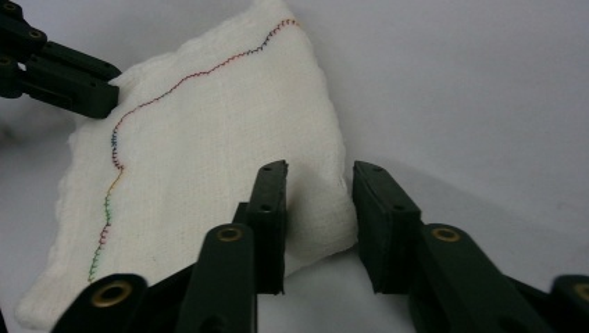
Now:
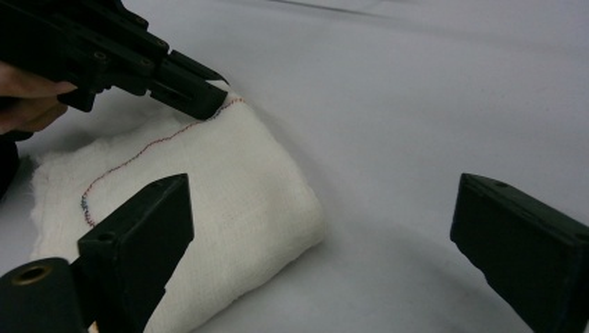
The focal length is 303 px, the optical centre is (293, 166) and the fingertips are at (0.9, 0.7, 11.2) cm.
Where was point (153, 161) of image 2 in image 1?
[187, 101]
